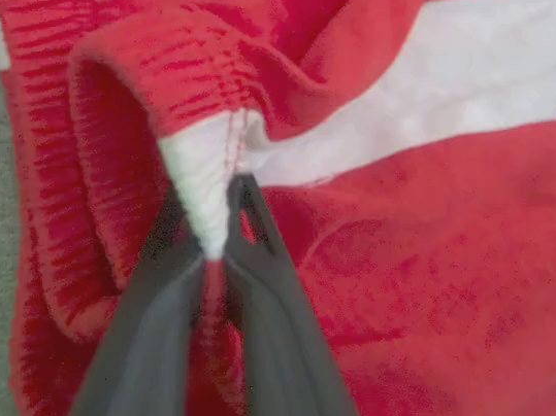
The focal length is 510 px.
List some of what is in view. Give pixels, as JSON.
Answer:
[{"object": "elastic waistband", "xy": [196, 147]}]

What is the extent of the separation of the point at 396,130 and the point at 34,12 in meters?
0.092

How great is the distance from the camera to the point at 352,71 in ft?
0.361

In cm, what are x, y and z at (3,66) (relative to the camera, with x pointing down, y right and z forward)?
(-2.9, -5.7, 9.5)

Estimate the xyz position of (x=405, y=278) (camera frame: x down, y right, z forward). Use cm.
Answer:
(1.8, 3.2, 14.1)

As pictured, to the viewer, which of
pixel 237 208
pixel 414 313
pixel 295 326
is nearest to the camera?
pixel 295 326

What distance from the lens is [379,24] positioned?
11.6cm

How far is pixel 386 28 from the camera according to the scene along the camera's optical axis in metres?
0.117

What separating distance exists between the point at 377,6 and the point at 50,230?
0.088 metres

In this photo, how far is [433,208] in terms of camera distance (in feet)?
0.446

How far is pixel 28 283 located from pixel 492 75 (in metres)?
0.133

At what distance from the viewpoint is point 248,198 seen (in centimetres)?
9.7

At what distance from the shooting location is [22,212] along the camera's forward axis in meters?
0.103

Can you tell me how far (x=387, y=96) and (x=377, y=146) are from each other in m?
0.014

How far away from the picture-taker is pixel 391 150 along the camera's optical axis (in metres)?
0.134

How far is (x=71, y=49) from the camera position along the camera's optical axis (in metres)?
0.091

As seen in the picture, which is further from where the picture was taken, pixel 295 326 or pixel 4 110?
pixel 4 110

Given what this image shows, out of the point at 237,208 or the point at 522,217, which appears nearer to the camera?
the point at 237,208
